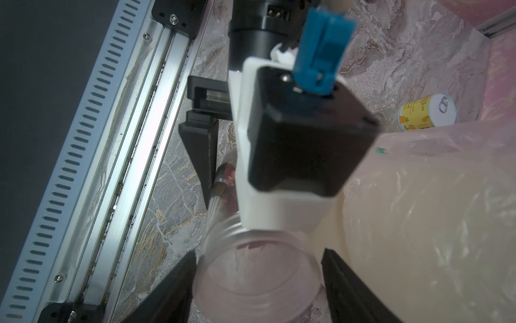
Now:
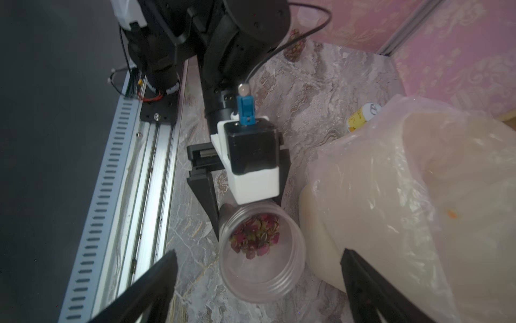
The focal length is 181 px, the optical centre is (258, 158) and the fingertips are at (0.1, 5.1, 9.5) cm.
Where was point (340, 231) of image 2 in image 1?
[367, 259]
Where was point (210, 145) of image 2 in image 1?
[225, 87]
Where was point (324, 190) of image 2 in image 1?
[361, 195]
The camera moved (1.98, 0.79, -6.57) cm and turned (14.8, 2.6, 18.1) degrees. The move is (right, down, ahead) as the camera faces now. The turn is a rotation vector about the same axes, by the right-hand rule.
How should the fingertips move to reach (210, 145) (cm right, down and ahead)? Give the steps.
In image 1: (225, 87)
Lens distortion: small
Without the rotation = (225, 87) rotated by (-14.8, -2.6, -18.1) degrees = (206, 150)
Shift in y = 150 − 145 = 5 px, too small to triangulate
Depth by eye ≈ 18.6 cm
Right of the camera = (x − centre x) × depth / focal length = (210 − 258) × 18.6 / 181 = -4.9 cm
Down from the camera = (y − centre y) × depth / focal length = (145 − 158) × 18.6 / 181 = -1.3 cm
From the fingertips = (right, down, depth) − fingertips = (-4.9, -1.3, 18.6) − (0.1, 5.1, 9.5) = (-5.0, -6.4, 9.1) cm
Between the fingers? no
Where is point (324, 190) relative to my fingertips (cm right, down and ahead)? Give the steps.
In image 1: (361, 195)
Lens distortion: small
Without the rotation = (361, 195) rotated by (-14.8, -2.6, -18.1) degrees = (371, 210)
Shift in x = 371 − 324 = 47 px
Pixels from centre = 371 − 258 = 113 px
Depth = (focal length × move right − pixels from centre × move ahead) / shift = (181 × 1.98 − 113 × (-6.57)) / 47 = (358.38 − (-742.41)) / 47 = 1100.79 / 47 = 23.4 cm
Right of the camera ≈ 8.6 cm
Down from the camera ≈ 3.9 cm
From the fingertips = (right, down, depth) − fingertips = (8.6, 3.9, 23.4) − (0.1, 5.1, 9.5) = (8.5, -1.2, 13.9) cm
Between the fingers? no
